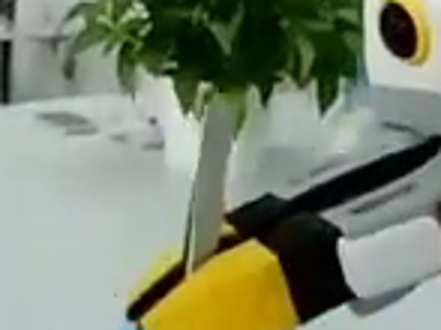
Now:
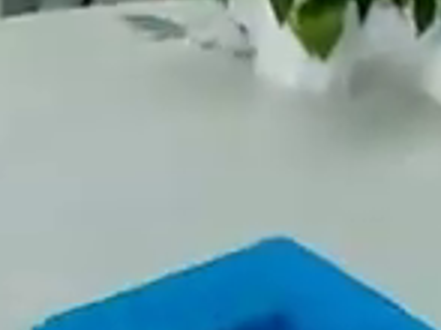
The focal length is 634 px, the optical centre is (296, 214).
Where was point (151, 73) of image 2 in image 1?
[63, 168]
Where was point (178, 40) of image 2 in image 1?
[90, 135]
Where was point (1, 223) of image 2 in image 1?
out of view
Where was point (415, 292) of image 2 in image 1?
out of view
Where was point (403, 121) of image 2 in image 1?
hidden
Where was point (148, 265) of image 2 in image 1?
out of view
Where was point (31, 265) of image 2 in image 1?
out of view
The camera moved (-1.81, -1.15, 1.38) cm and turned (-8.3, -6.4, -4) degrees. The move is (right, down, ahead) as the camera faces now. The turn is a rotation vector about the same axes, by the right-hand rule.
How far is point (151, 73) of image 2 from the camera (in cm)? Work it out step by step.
Match in image 1: (63, 168)
Lens distortion: too large to triangulate
Depth ≈ 79.9 cm
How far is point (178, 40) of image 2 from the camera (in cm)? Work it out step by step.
Match in image 1: (90, 135)
Lens distortion: too large to triangulate
Depth ≈ 96.9 cm
